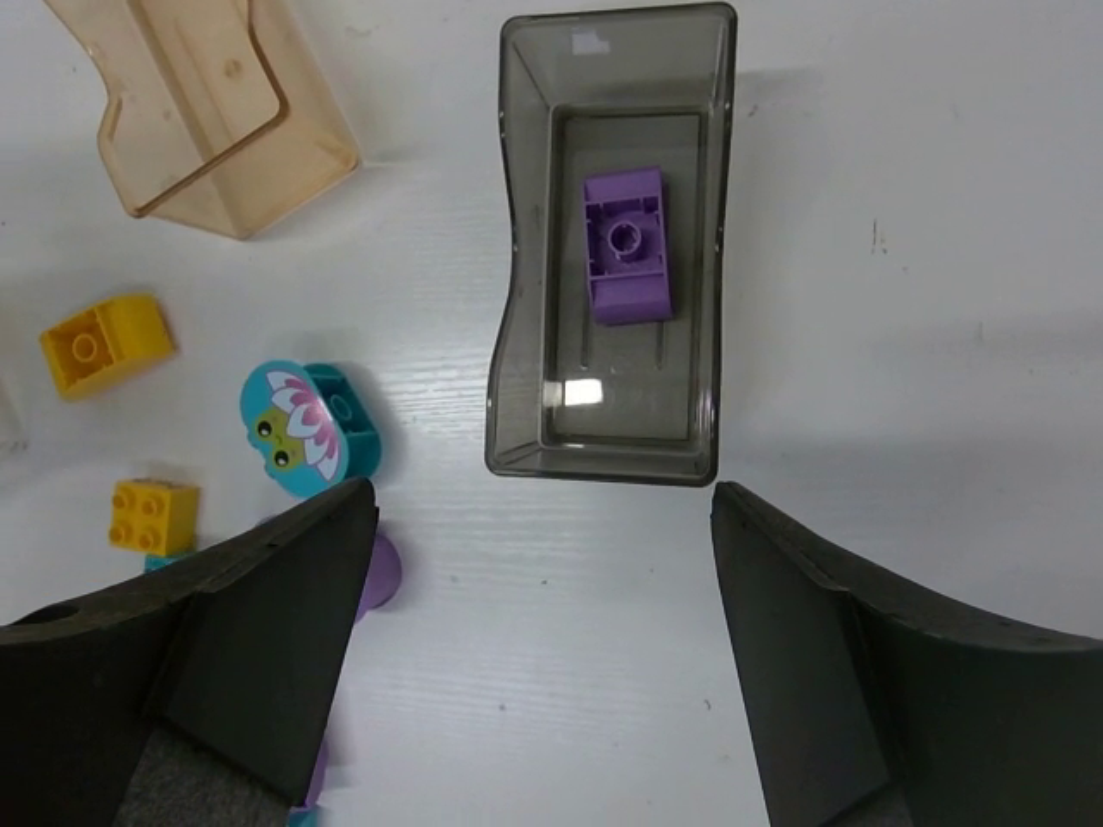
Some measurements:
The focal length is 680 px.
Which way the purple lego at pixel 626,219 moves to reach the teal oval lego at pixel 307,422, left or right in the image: left.
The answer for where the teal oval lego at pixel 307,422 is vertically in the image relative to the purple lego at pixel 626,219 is down.
